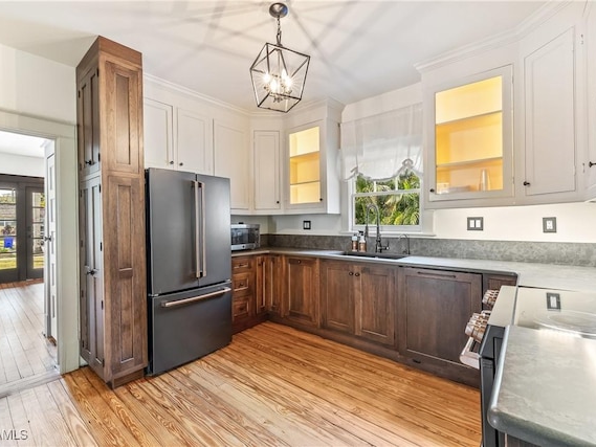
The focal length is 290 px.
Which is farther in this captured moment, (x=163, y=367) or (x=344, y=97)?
(x=344, y=97)

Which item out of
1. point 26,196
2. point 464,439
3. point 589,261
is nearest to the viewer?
point 464,439

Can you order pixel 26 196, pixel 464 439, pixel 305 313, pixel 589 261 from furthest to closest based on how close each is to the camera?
pixel 26 196, pixel 305 313, pixel 589 261, pixel 464 439

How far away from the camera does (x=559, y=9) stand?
6.25ft

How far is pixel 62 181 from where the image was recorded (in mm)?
2480

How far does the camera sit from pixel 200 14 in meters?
1.93

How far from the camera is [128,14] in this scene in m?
1.92

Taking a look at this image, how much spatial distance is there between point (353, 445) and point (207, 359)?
1.52m

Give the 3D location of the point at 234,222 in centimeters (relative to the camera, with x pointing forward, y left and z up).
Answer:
(381, 84, 1)

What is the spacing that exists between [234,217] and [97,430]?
99.8 inches

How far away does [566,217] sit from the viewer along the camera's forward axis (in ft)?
7.40

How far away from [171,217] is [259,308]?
1.60 m

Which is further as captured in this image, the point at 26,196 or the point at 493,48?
the point at 26,196

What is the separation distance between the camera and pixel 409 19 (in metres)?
2.03

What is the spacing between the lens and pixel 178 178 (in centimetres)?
253

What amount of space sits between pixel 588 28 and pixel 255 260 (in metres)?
3.17

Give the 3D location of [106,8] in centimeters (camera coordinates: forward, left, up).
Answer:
(186, 124, 139)

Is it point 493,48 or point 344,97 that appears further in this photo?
point 344,97

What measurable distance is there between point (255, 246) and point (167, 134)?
160 centimetres

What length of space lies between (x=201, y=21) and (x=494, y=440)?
266 cm

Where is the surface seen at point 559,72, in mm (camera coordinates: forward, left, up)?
(1932, -1676, 968)

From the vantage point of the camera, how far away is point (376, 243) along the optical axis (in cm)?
318

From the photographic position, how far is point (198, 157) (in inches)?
127
